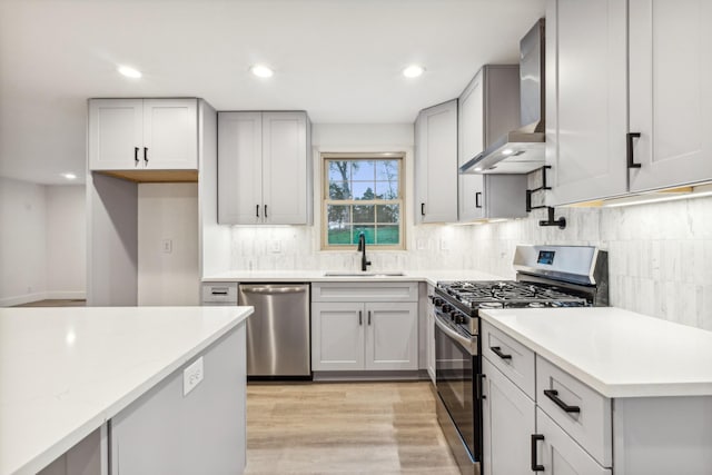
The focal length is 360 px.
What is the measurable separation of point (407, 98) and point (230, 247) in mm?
2241

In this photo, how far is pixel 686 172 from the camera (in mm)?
952

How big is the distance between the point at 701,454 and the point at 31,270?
9.80 metres

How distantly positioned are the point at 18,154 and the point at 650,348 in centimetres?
692

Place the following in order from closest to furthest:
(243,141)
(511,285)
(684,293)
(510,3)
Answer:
(684,293) < (510,3) < (511,285) < (243,141)

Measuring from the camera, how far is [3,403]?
0.73m

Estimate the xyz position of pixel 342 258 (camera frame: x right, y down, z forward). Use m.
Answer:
(-0.14, 0.22, 3.73)

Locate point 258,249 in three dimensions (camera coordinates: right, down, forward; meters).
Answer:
(-1.00, 0.13, 3.71)

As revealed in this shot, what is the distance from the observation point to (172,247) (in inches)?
146

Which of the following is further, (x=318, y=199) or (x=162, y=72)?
(x=318, y=199)

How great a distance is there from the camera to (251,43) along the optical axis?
2.19 metres

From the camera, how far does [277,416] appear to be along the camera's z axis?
256 centimetres

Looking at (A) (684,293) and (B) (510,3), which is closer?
(A) (684,293)

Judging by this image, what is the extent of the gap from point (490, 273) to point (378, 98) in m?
1.81

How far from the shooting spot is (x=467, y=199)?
9.29 ft

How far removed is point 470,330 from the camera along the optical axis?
1.74m

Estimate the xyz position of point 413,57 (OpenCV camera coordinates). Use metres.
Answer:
(0.37, -1.18, 2.36)

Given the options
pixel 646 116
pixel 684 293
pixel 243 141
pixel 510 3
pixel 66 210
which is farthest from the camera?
pixel 66 210

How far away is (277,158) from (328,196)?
2.34 feet

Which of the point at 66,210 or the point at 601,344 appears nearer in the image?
the point at 601,344

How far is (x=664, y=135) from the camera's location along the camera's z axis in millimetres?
1031

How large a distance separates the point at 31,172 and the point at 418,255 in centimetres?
689

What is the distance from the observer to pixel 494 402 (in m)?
1.55
